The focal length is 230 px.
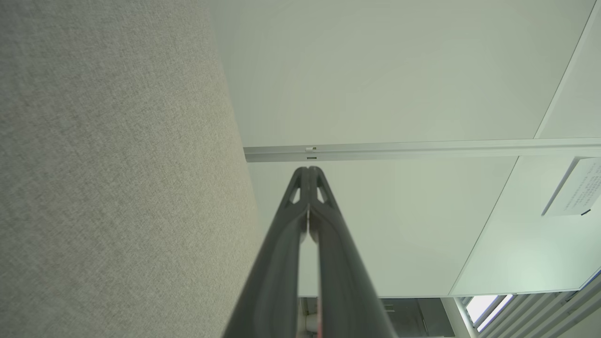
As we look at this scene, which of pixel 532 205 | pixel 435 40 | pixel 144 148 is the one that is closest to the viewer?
pixel 144 148

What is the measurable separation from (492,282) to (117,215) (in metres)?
1.53

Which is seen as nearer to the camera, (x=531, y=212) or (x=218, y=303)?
(x=218, y=303)

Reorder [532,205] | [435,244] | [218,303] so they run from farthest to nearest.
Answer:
[435,244], [532,205], [218,303]

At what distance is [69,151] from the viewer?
12.9cm

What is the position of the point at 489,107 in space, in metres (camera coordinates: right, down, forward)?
(0.561, -0.155, 0.668)

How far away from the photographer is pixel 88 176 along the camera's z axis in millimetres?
140

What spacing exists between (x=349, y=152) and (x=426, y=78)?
31.6 cm

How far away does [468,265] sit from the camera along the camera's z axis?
1033 millimetres

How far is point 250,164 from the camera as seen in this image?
2.818 ft

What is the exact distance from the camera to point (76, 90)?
133mm

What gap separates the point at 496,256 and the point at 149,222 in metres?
1.34

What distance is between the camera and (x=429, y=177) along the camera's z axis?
0.82m

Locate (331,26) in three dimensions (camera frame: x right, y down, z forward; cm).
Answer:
(7.8, -34.6, 58.8)

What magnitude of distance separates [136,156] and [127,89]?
0.05 m

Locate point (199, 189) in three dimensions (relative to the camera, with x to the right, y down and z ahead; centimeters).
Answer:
(-12.2, 3.5, 27.0)

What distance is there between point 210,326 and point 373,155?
2.173 feet

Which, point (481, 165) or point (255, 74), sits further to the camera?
point (481, 165)

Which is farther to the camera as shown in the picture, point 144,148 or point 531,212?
point 531,212

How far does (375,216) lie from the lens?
945mm

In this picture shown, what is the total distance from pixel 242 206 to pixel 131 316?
0.25 m

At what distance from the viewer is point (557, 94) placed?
0.63 m

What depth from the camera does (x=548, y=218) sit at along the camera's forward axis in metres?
0.85
